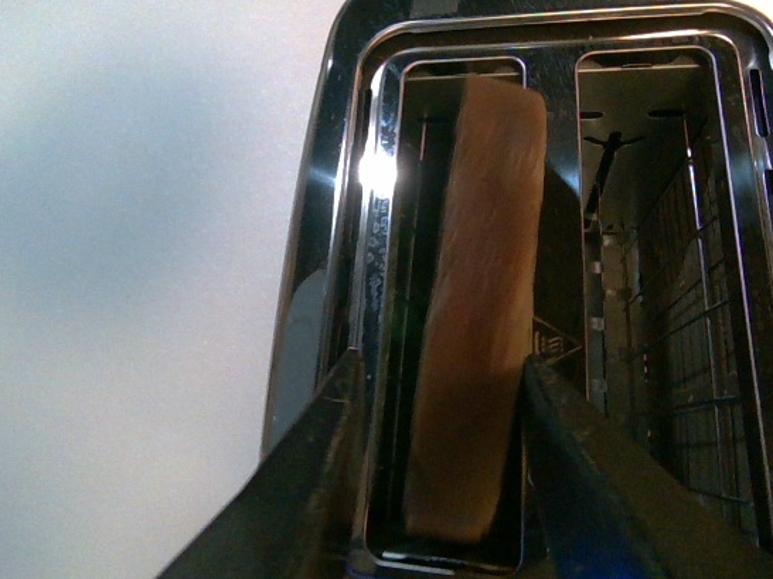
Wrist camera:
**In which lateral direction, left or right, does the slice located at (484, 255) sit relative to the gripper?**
The slice located at (484, 255) is positioned to the gripper's right.

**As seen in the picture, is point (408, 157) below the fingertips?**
No.

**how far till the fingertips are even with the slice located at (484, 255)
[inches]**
Projected onto the approach axis, the distance from the fingertips to the slice located at (484, 255) comes to 1.0 in.

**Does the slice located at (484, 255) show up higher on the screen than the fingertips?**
Yes.

